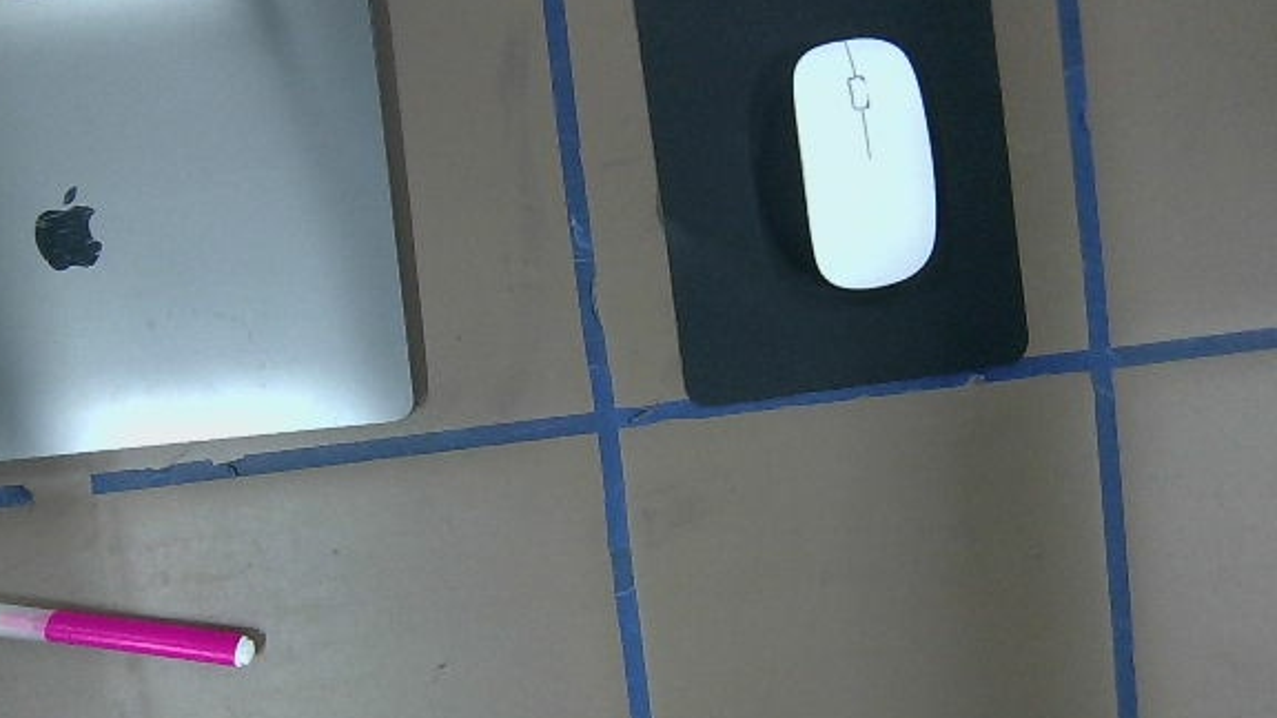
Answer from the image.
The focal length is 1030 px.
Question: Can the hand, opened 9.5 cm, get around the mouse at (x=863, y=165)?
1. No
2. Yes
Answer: 2

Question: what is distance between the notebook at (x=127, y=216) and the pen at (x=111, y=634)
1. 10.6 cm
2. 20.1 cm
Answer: 2

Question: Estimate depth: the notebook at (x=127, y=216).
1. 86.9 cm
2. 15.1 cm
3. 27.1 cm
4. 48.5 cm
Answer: 4

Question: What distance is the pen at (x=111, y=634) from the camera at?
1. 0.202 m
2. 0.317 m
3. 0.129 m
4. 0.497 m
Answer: 4

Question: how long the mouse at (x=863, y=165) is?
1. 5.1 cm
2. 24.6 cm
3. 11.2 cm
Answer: 3

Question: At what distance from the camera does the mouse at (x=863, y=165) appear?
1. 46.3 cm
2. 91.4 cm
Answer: 1

